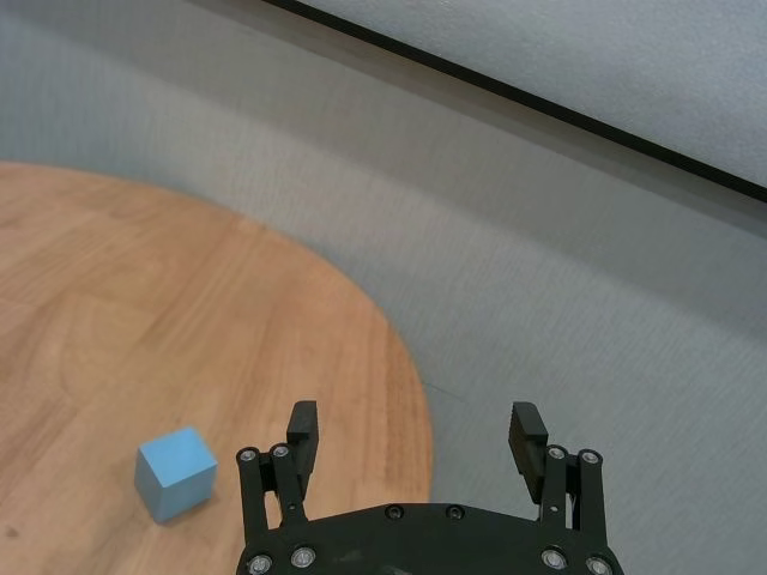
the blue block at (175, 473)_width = 4.4 cm
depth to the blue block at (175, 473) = 23.9 cm
